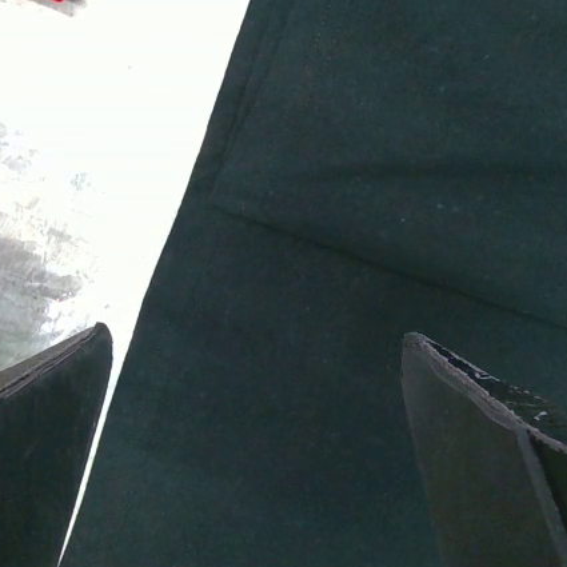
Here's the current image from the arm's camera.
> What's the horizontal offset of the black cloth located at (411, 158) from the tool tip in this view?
Something like 6.6 cm right.
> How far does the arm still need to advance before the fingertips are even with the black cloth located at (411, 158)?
11.3 cm or so.
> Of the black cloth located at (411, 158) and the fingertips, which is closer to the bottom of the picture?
The fingertips are nearer the bottom of the picture than the black cloth located at (411, 158).
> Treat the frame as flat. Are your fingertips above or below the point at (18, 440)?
In the frame, the fingertips are above the point at (18, 440).
